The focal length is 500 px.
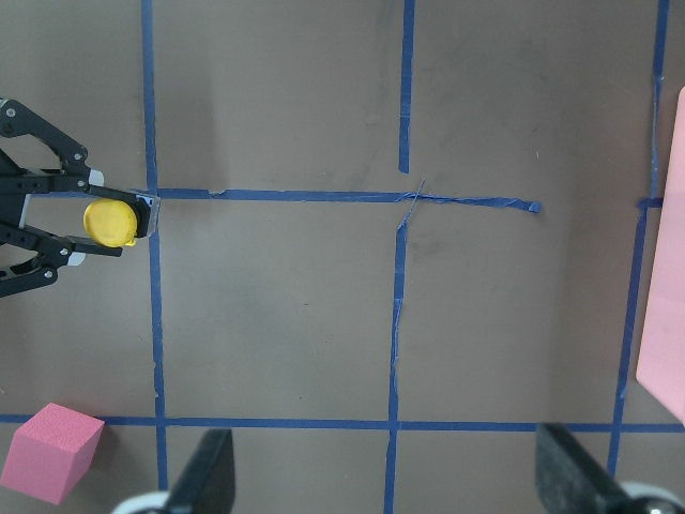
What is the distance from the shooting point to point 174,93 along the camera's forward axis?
0.465 metres

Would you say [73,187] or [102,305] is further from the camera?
[102,305]

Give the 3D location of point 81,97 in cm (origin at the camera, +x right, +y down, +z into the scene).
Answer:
(-24.6, -15.1, 46.6)

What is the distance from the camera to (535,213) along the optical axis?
484mm

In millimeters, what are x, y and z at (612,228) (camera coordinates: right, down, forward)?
(264, -29, 487)

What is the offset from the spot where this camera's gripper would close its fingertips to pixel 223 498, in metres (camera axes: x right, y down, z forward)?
(-0.044, 0.006, -0.028)

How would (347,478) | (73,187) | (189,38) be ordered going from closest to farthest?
(73,187) → (189,38) → (347,478)

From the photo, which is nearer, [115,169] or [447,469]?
[115,169]

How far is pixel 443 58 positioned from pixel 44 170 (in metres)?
0.345

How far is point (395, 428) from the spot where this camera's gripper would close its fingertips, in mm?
383

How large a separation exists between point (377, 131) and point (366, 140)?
0.044ft

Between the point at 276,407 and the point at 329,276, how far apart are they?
0.149 metres

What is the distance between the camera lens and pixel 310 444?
1.719 feet

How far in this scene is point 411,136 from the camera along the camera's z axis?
472 mm

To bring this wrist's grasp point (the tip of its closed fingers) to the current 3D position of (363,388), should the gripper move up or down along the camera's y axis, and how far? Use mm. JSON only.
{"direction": "down", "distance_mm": 76}

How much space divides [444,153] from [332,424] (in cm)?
29.8

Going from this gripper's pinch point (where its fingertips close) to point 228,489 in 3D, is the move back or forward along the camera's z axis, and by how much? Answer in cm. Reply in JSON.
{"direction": "back", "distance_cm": 2.1}

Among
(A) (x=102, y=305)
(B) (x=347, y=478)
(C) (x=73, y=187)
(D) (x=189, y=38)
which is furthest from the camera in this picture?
(B) (x=347, y=478)

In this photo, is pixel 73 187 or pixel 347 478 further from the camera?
pixel 347 478

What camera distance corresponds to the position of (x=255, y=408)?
0.517 metres

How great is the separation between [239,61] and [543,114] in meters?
0.289

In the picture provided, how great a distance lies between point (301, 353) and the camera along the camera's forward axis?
1.665ft

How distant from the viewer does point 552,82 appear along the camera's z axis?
464mm

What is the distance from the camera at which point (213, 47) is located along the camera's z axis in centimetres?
45.8

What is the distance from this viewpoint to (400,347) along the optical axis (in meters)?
0.507

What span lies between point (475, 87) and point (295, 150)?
17.9cm

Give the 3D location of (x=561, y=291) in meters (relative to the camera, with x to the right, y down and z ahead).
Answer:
(0.218, 0.033, 0.497)
